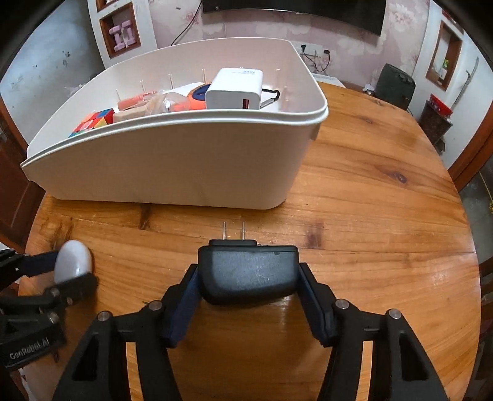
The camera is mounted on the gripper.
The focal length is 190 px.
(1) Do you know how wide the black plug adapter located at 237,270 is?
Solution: 35 mm wide.
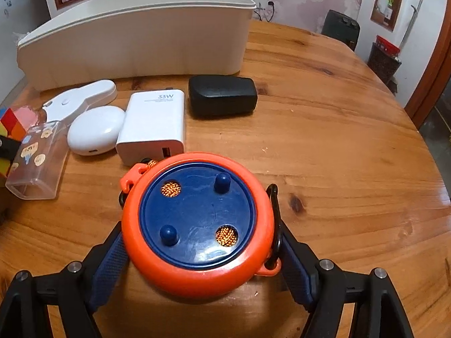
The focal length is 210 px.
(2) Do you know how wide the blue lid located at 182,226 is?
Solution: 51 mm wide.
